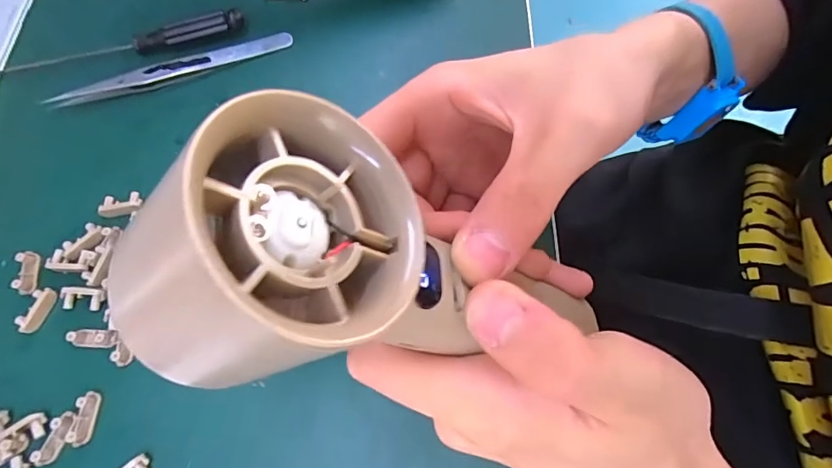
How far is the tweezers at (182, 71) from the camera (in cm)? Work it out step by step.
Opposite edges: (51, 105), (290, 34)
Physical size across the line of sight ~ 13.7 cm
Size in pixels = sqrt((290 - 51)**2 + (105 - 34)**2) = 249 px
Focal length ~ 460 px
Distance = focal length * physical size / size in pixels = 460 * 13.7 / 249 = 25.3 cm
